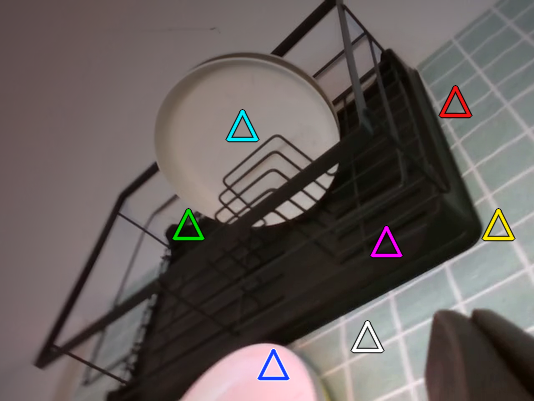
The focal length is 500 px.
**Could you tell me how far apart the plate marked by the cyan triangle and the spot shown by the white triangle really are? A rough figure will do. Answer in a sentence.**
The plate marked by the cyan triangle and the spot shown by the white triangle sit about 25 centimetres from each other.

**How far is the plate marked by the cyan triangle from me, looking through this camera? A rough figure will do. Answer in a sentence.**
Along the camera's viewing axis, the plate marked by the cyan triangle is 50 centimetres out.

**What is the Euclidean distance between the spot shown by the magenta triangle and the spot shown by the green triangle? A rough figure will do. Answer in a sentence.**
The spot shown by the magenta triangle and the spot shown by the green triangle sit about 35 centimetres from each other.

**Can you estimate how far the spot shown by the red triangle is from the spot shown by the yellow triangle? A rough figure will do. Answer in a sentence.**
As the crow flies, the spot shown by the yellow triangle to the spot shown by the red triangle is 14 centimetres.

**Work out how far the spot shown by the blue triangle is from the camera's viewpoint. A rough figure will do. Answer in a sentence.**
The distance from the camera to the spot shown by the blue triangle is 38 centimetres.

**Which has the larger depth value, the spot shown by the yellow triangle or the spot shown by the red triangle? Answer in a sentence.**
Seen from the camera, of the spot shown by the yellow triangle and the spot shown by the red triangle the further one is the spot shown by the red triangle.

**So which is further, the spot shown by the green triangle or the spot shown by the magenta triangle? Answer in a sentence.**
As for the spot shown by the green triangle and the spot shown by the magenta triangle, the farther away is the spot shown by the green triangle.

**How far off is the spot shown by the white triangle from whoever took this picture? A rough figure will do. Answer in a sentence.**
Along the camera's viewing axis, the spot shown by the white triangle is 34 centimetres out.

